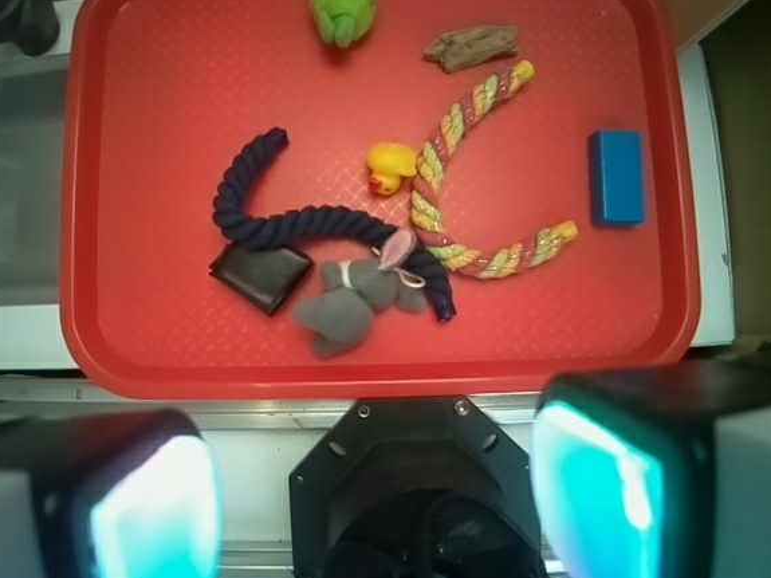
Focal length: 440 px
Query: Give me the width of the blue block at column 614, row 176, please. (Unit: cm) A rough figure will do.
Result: 3cm
